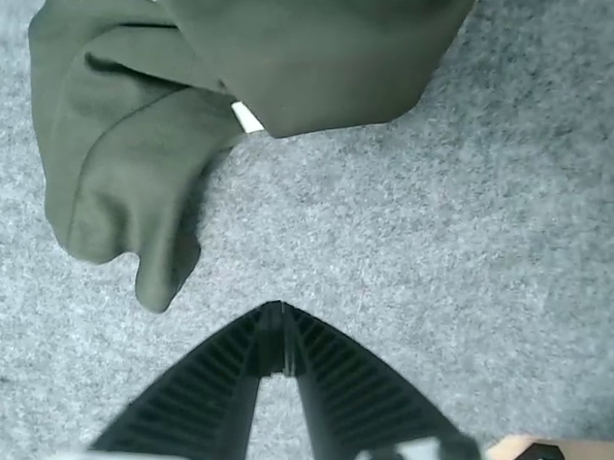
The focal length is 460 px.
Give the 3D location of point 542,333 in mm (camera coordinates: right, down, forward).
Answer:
(111, 49, 219)

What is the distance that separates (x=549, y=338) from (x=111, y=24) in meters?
0.227

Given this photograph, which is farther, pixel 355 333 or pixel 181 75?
pixel 355 333

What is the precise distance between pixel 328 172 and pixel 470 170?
0.061 meters

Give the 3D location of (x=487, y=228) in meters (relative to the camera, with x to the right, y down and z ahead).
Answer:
(0.081, -0.001, 0.208)

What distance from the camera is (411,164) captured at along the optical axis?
0.202 meters

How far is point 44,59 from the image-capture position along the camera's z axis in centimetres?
17.8

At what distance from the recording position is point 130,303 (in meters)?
0.232

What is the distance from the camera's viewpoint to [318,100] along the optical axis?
17.3cm

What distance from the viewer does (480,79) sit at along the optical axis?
7.50 inches

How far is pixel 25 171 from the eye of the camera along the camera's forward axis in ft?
0.711

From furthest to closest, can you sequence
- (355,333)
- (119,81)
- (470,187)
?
(355,333) > (470,187) > (119,81)

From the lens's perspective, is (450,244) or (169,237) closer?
(169,237)

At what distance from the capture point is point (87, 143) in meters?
0.173

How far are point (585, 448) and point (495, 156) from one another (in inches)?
6.41

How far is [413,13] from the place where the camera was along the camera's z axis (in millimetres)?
170

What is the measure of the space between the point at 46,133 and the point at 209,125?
0.067 metres

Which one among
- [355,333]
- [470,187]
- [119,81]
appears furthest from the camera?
[355,333]

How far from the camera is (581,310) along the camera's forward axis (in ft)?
0.705

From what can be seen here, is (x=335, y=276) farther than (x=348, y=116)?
Yes

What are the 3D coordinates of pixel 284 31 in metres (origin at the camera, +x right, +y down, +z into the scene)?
(-0.008, -0.068, 0.161)

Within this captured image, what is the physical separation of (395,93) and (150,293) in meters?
0.131
